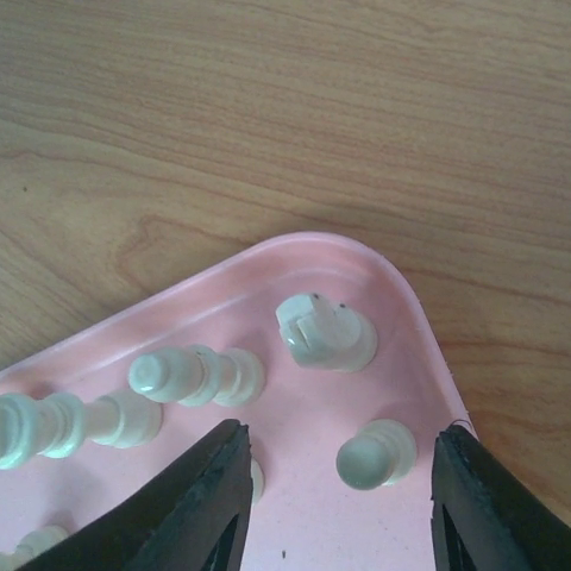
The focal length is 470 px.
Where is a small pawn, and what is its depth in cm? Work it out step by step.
Pixel: (195, 375)
Endpoints: (196, 345), (196, 406)
Size in the image = 406 − 345 = 61 px
Physical size ≈ 1.5 cm
Depth = focal length × physical size ÷ size in the image = 470 × 1.5 ÷ 61 = 11.6 cm
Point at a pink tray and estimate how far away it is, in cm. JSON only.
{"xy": [328, 526], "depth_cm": 12.1}
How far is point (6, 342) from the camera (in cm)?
17.1
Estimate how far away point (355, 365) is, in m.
0.121
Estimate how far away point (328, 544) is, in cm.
12.0
